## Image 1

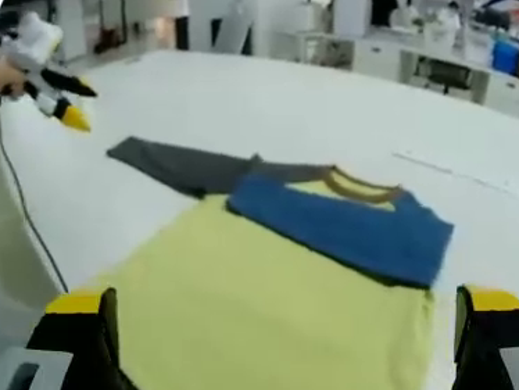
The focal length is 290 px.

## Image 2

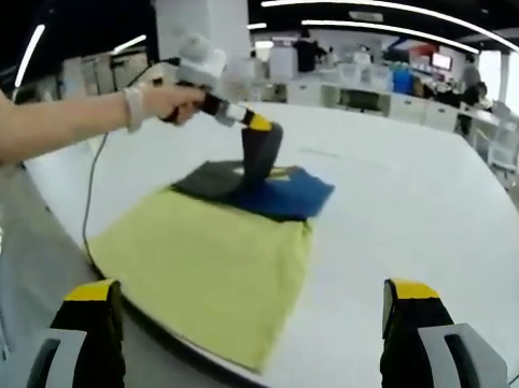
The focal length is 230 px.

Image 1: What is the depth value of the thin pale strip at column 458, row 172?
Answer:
Approx. 489 millimetres.
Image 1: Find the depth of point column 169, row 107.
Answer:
Approx. 786 millimetres.
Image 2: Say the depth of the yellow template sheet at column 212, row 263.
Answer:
Approx. 317 millimetres.
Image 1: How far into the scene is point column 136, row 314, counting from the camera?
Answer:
Approx. 284 millimetres.
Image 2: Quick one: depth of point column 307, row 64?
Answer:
Approx. 3610 millimetres.
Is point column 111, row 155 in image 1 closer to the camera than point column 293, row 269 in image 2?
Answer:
No.
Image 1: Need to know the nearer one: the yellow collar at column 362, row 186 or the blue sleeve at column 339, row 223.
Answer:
The blue sleeve.
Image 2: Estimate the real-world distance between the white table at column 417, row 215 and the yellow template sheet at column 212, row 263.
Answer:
Approx. 390 millimetres.
